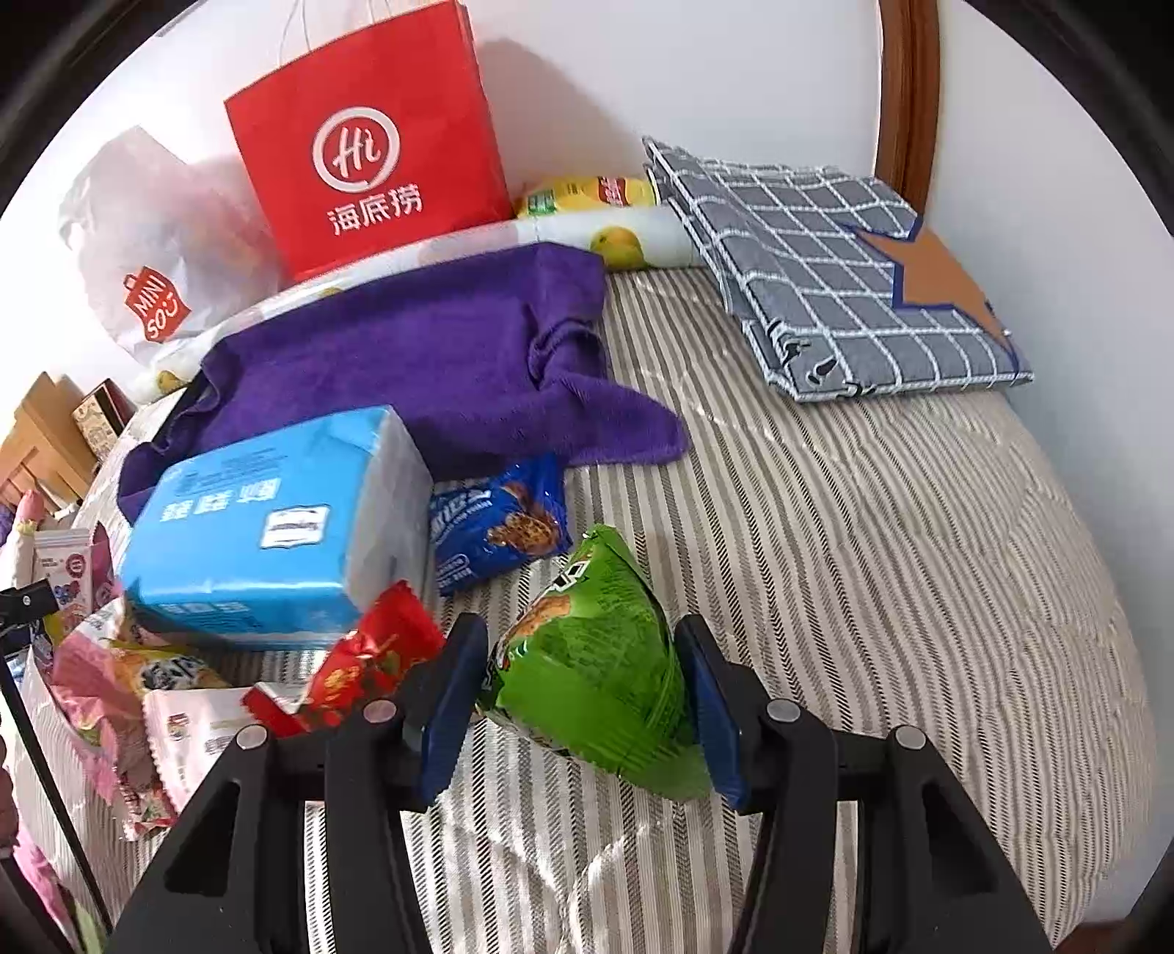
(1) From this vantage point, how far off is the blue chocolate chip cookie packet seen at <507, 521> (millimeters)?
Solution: 177 millimeters
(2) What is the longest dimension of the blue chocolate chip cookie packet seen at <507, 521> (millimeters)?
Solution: 56 millimeters
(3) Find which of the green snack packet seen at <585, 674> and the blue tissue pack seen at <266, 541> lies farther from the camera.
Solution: the blue tissue pack
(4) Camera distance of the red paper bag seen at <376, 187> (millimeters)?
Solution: 289 millimeters
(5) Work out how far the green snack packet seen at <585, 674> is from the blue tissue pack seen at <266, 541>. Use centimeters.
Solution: 11.5 centimeters
